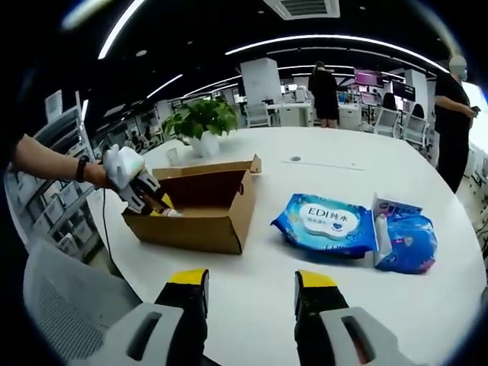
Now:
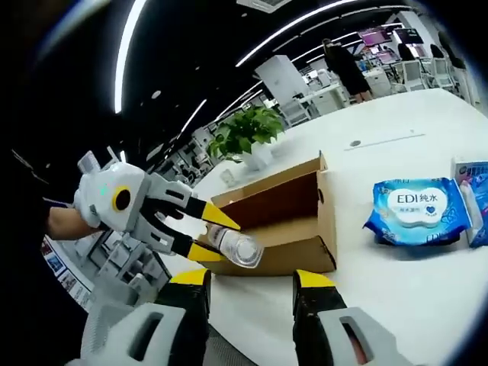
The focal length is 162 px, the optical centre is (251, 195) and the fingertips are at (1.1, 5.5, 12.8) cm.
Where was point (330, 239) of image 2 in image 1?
[240, 225]
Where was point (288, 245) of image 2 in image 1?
[200, 220]
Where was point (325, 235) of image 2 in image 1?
[236, 220]
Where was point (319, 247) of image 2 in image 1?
[227, 227]
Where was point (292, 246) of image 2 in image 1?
[203, 222]
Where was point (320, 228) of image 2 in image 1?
[231, 212]
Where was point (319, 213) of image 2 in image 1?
[234, 201]
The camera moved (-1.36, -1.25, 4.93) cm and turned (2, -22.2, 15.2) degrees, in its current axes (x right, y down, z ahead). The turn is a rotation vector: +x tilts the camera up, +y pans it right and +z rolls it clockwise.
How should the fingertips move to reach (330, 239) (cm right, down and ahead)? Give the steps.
Match in image 1: (240, 225)
Lens distortion: too large to triangulate
Depth by eye: about 20.4 cm
Right of the camera: about 11.2 cm
Down from the camera: about 6.1 cm
From the fingertips = (right, down, depth) - fingertips = (11.2, 6.1, 20.4) - (1.1, 5.5, 12.8) = (10.1, 0.6, 7.6) cm
Is that point where the fingertips would close? no
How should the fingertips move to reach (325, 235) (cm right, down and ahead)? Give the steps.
Match in image 1: (236, 220)
Lens distortion: too large to triangulate
Depth by eye: about 18.6 cm
Right of the camera: about 9.5 cm
Down from the camera: about 5.1 cm
From the fingertips = (right, down, depth) - fingertips = (9.5, 5.1, 18.6) - (1.1, 5.5, 12.8) = (8.4, -0.4, 5.8) cm
Is that point where the fingertips would close? no
